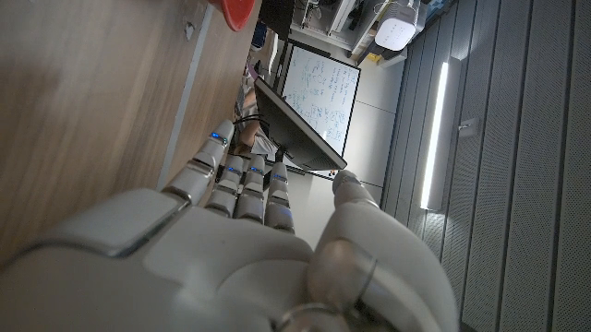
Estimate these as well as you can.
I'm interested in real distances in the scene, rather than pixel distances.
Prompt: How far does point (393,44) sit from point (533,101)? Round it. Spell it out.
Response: One hundred eight centimetres.

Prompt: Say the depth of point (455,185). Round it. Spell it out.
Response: One hundred fifty-six centimetres.

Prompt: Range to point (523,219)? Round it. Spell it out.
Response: One hundred thirteen centimetres.

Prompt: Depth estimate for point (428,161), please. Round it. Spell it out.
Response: One hundred seventy-one centimetres.

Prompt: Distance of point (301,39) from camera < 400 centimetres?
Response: Yes.

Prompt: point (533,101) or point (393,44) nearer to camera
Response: Point (533,101).

